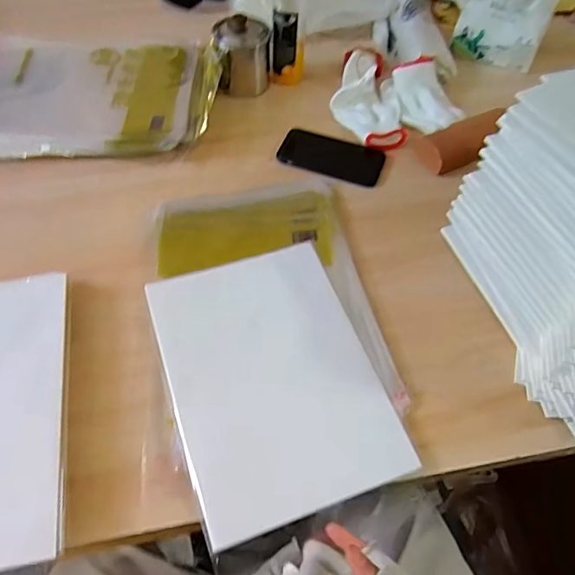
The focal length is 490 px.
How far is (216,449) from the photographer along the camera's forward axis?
55.1 centimetres

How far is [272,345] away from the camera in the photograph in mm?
570

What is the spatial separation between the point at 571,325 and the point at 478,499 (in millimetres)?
868

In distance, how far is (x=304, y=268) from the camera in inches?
23.24

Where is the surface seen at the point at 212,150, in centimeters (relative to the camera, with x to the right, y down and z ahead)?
(-10.8, -19.9, 71.1)

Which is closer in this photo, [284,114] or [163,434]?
[163,434]

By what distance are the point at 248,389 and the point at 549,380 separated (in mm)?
318

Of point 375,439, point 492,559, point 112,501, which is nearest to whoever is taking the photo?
point 112,501

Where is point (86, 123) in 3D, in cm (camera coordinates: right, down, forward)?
(-29.0, -23.7, 70.8)

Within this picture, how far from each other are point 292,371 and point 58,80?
571 mm

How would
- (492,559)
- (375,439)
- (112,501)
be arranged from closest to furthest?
(112,501) < (375,439) < (492,559)

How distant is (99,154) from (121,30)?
1.210ft

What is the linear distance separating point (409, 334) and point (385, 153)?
297 mm

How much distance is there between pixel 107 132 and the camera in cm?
70.1

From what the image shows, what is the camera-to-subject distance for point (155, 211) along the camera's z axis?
655mm

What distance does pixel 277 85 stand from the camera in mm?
809

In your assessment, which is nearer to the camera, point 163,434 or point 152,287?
point 163,434

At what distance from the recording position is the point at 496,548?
1.118 m

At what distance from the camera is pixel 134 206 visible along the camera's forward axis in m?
0.657

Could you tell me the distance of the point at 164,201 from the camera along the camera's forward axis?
26.09 inches

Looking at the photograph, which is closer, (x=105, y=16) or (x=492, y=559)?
(x=105, y=16)

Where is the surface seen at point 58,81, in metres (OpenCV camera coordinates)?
(-0.348, -0.312, 0.746)

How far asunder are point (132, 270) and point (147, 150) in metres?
0.190
